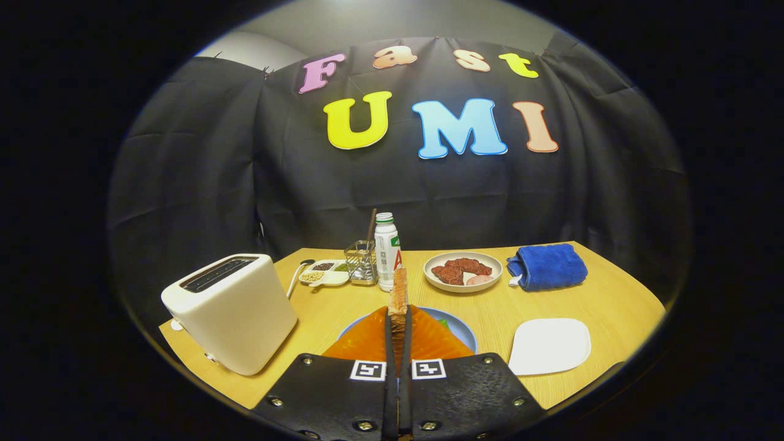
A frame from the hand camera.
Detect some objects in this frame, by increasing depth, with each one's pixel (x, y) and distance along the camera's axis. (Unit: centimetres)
- blue plate: [459, 328]; 27.3 cm
- blue towel: [546, 267]; 35.5 cm
- white bottle: [387, 241]; 43.5 cm
- brown meat piece: [449, 275]; 47.5 cm
- white bowl: [495, 265]; 48.5 cm
- metal wire basket: [360, 257]; 49.0 cm
- brown meat piece: [472, 266]; 51.0 cm
- white divided dish: [330, 277]; 51.8 cm
- colorful letter: [540, 141]; 60.8 cm
- colorful letter: [476, 116]; 64.3 cm
- colorful letter: [340, 135]; 77.0 cm

